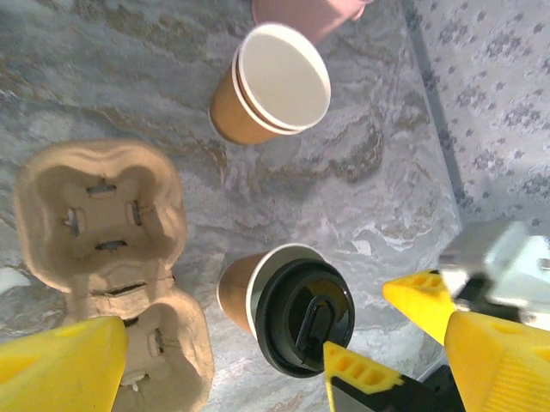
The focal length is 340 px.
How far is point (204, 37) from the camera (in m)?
0.353
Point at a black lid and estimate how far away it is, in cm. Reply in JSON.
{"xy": [306, 309], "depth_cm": 24.6}
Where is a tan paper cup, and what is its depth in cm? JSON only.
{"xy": [284, 75], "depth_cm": 27.9}
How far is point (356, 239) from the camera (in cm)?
43.5
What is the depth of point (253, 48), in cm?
26.2
